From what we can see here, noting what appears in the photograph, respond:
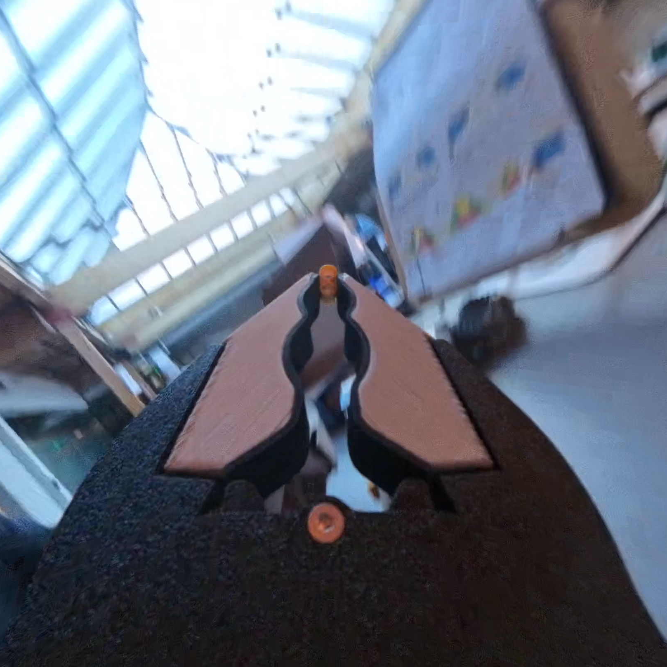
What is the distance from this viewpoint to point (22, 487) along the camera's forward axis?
11.981ft

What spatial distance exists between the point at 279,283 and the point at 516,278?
573 millimetres

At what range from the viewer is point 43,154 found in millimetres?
4033

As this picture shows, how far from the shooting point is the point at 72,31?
3.309 meters

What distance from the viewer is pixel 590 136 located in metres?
0.301

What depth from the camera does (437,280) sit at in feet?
1.578

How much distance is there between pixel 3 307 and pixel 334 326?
546.5cm

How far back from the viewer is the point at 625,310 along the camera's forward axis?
291mm

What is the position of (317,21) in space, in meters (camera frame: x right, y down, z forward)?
(-0.238, -4.630, 4.583)

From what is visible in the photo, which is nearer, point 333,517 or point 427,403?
point 333,517

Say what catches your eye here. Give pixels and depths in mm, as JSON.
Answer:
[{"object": "small orange pin", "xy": [327, 276], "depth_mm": 133}]

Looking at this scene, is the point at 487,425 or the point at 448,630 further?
the point at 487,425

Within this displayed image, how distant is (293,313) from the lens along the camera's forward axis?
10.7 centimetres

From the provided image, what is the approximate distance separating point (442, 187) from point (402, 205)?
0.265 ft

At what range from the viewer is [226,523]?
5.4cm

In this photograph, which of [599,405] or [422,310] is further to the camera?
[422,310]

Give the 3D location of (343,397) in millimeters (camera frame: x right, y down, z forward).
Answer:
(16, 96, 523)

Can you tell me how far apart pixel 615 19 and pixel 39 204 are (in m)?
6.095
